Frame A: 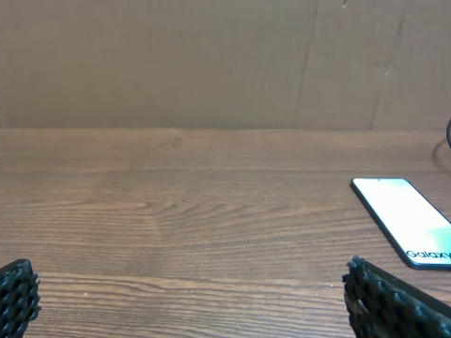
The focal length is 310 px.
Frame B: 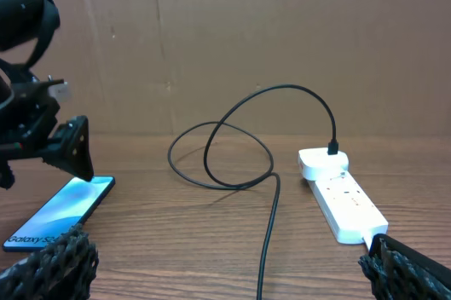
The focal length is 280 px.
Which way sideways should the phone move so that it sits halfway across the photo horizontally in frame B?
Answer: right
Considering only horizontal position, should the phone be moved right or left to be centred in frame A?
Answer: left
